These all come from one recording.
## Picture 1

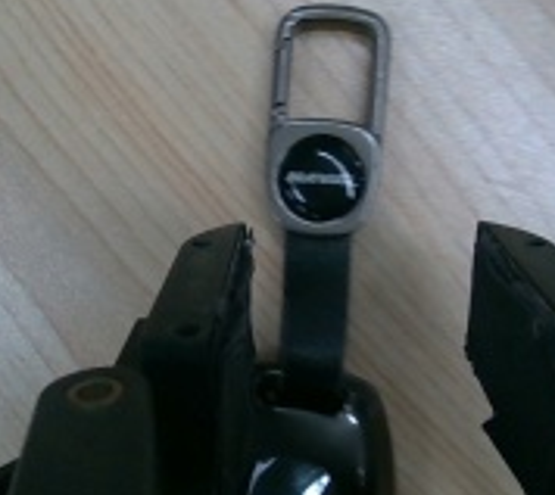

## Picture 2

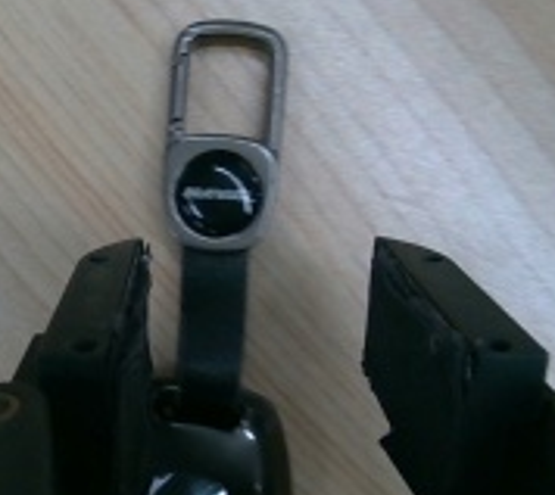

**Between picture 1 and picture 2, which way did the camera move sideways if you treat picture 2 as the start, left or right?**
Left.

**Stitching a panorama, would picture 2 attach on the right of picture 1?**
Yes.

